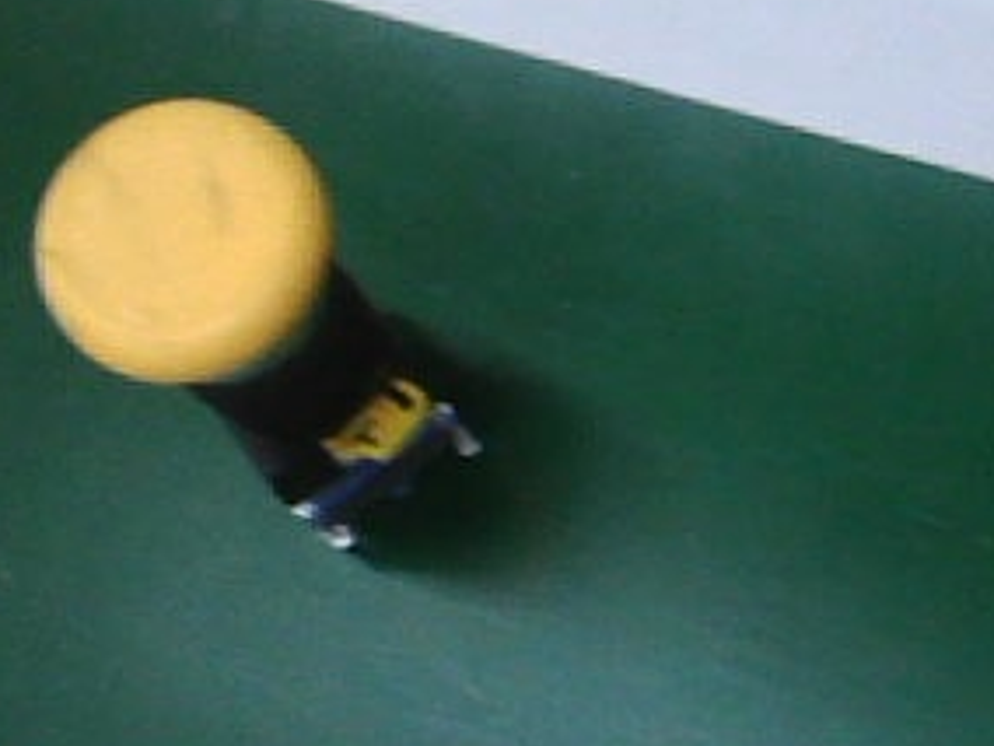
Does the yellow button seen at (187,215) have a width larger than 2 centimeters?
Yes.

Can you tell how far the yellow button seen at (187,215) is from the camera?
Approximately 210 millimeters.

